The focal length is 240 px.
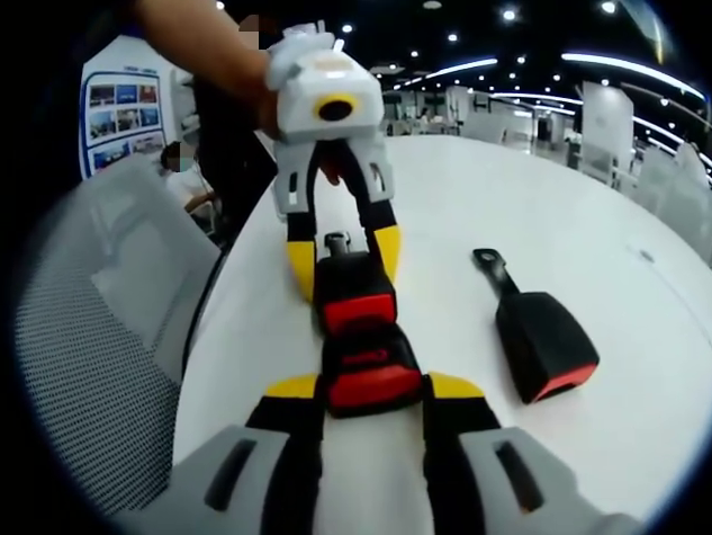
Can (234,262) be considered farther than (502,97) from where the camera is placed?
No

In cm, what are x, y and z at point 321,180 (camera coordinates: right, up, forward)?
(-8.3, 20.3, 52.7)

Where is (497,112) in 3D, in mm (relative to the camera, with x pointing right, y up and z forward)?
(3496, 3951, 4208)

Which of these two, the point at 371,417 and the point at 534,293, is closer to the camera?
the point at 371,417

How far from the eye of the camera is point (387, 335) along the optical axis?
12.6 centimetres

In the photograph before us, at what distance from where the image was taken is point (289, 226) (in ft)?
0.565

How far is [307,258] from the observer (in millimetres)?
174

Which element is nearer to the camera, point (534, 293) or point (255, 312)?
point (534, 293)

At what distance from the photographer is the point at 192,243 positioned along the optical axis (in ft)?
0.791

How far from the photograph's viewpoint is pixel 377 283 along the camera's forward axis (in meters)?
0.153

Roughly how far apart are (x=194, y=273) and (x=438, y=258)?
26.6 cm

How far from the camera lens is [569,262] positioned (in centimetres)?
18.3

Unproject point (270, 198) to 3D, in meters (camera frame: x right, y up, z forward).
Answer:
(-0.184, 0.147, 0.470)

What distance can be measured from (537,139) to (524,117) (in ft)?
2.033

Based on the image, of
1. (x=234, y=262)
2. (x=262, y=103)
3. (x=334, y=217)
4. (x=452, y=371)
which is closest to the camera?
(x=452, y=371)

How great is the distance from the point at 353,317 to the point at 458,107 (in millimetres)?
6650

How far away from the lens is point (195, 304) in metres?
0.209

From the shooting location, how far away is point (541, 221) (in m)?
0.265

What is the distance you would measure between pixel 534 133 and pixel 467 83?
2119 millimetres

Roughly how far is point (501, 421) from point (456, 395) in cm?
5.1

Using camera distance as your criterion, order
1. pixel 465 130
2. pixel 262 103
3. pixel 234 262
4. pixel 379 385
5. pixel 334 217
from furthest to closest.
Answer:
pixel 465 130
pixel 334 217
pixel 234 262
pixel 262 103
pixel 379 385

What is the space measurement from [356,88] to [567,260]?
0.878ft

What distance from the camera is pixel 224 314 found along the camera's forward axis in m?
0.189
